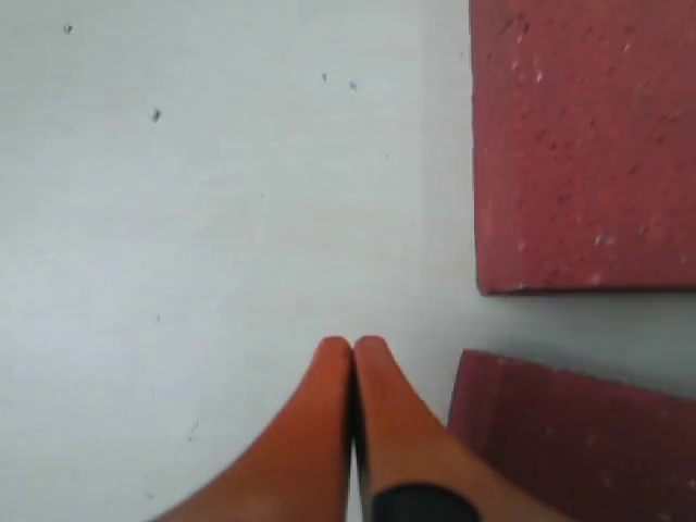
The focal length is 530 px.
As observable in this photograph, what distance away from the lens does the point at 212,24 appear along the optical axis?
0.22m

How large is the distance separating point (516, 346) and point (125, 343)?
14.7 cm

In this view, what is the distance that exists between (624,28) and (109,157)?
0.19 meters

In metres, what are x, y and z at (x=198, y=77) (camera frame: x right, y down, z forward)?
(-0.060, -0.064, 0.218)

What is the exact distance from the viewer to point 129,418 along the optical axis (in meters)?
0.20

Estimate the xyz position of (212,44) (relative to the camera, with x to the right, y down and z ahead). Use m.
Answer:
(-0.055, -0.079, 0.220)

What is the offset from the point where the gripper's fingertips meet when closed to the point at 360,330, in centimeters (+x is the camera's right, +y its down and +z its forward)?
(0.4, 0.4, 8.3)

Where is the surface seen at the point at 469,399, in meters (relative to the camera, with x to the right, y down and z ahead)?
(0.041, 0.054, 0.179)

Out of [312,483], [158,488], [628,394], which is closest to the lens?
[312,483]

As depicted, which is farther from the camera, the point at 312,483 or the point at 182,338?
the point at 182,338

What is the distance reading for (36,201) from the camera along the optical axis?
0.21 metres

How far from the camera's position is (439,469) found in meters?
0.07

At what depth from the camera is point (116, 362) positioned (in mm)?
199

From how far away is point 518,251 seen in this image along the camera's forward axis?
16.2cm

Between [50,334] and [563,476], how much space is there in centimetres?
17.9

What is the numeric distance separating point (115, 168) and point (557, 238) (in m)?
0.16

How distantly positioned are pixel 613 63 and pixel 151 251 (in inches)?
6.82

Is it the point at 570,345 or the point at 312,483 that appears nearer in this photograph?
the point at 312,483

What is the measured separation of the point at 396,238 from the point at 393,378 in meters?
0.12

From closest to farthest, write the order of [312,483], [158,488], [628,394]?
[312,483] → [628,394] → [158,488]

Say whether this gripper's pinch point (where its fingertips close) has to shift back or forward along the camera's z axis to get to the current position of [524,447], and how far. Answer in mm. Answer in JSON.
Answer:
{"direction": "forward", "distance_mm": 29}

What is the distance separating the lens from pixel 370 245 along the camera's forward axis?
20.8 centimetres

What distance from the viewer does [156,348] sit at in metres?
0.20

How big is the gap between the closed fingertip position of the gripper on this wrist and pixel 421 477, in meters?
0.05

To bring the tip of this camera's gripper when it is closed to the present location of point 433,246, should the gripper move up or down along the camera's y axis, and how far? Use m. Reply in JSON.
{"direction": "up", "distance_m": 0.028}

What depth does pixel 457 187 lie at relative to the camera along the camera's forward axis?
0.699ft

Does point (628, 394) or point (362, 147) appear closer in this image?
point (628, 394)
